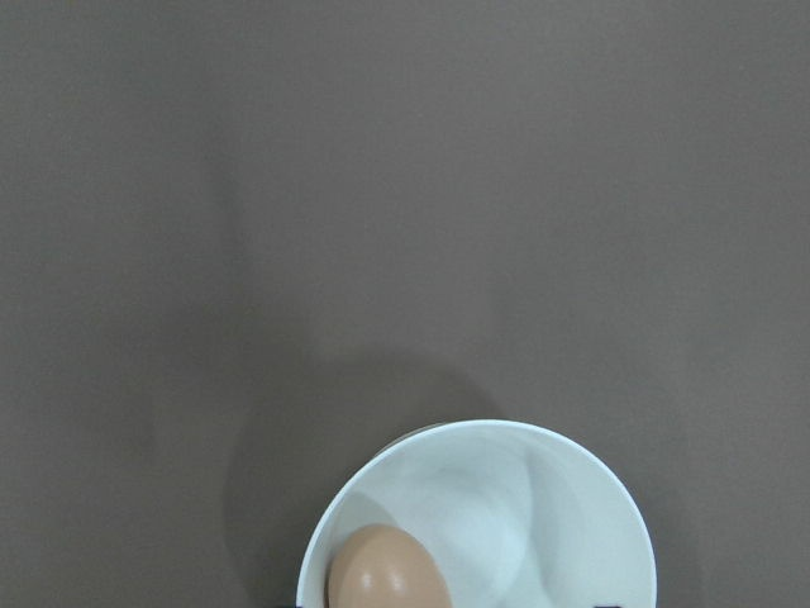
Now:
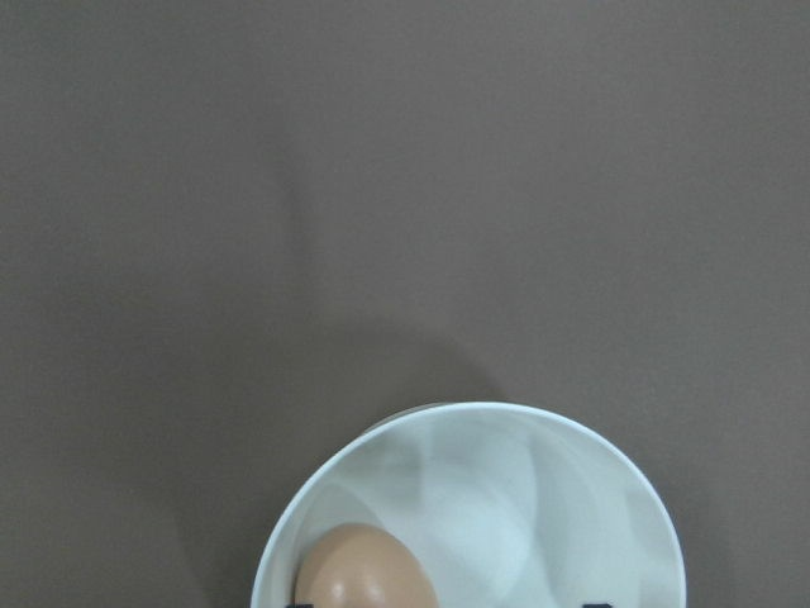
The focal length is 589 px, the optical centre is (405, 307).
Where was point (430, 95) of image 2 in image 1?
[443, 163]
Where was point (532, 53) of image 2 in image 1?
[527, 129]
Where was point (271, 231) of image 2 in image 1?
[308, 274]
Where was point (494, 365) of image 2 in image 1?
[495, 389]
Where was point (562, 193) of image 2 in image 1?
[552, 244]
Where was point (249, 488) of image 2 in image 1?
[286, 495]
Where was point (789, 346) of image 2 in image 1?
[746, 374]
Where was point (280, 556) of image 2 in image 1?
[319, 549]
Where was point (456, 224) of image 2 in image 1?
[463, 270]
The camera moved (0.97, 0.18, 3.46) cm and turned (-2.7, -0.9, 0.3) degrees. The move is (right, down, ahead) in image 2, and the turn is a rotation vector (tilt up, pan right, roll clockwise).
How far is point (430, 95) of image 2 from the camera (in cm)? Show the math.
Match in image 1: (443, 163)
Lens distortion: small
Corrected for the turn = (443, 163) rotated by (2.7, 0.9, -0.3) degrees = (452, 133)
Parallax in y = 133 - 95 = 38 px
Pixels from centre = 133 - 307 = -174 px
Depth = (focal length * move down - pixels from centre * move ahead) / parallax = (589 * 0.18 - (-174) * 3.46) / 38 = (106.02 - (-602.04)) / 38 = 708.06 / 38 = 18.6 cm
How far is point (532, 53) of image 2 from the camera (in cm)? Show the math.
Match in image 1: (527, 129)
Lens distortion: small
Corrected for the turn = (527, 129) rotated by (2.7, 0.9, -0.3) degrees = (538, 97)
Parallax in y = 97 - 53 = 44 px
Pixels from centre = 97 - 307 = -210 px
Depth = (focal length * move down - pixels from centre * move ahead) / parallax = (589 * 0.18 - (-210) * 3.46) / 44 = (106.02 - (-726.6)) / 44 = 832.62 / 44 = 18.9 cm
